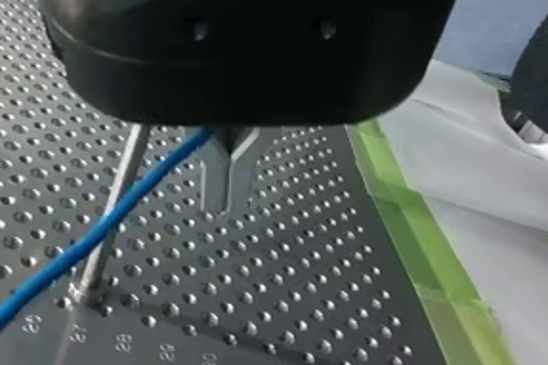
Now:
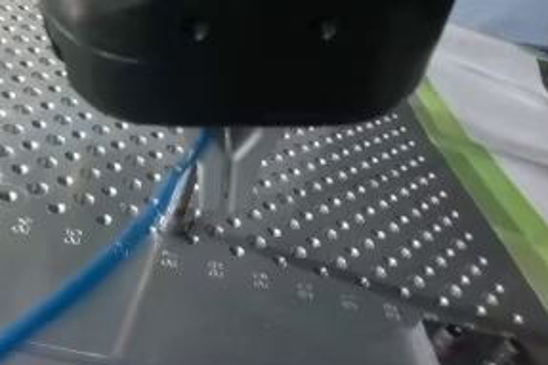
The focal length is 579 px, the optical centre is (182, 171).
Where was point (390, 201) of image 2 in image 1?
[312, 259]
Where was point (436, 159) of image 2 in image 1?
[368, 210]
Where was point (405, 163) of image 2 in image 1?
[335, 216]
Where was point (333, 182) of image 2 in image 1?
[258, 240]
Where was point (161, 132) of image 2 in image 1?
[92, 194]
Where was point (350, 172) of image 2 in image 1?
[278, 229]
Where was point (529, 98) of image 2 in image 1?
[485, 132]
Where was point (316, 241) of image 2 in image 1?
[230, 307]
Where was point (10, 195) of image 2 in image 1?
out of view
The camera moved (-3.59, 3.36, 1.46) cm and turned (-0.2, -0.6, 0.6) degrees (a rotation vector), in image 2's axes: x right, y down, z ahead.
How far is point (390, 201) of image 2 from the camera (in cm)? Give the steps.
Same point in image 1: (312, 259)
Lens distortion: small
Without the rotation = (312, 259) rotated by (0.2, 0.6, -0.6) degrees = (319, 256)
Parallax in x = 319 - 390 = -71 px
Pixels from centre = 319 - 182 = 137 px
Depth = (focal length * move right - pixels from centre * move ahead) / parallax = (579 * (-3.59) - 137 * 1.46) / (-71) = (-2078.61 - 200.02) / (-71) = -2278.63 / (-71) = 32.1 cm
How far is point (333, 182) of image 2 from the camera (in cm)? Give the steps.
Same point in image 1: (258, 240)
Lens distortion: small
Without the rotation = (258, 240) rotated by (0.2, 0.6, -0.6) degrees = (265, 237)
Parallax in x = 265 - 333 = -68 px
Pixels from centre = 265 - 182 = 83 px
Depth = (focal length * move right - pixels from centre * move ahead) / parallax = (579 * (-3.59) - 83 * 1.46) / (-68) = (-2078.61 - 121.18) / (-68) = -2199.79 / (-68) = 32.3 cm
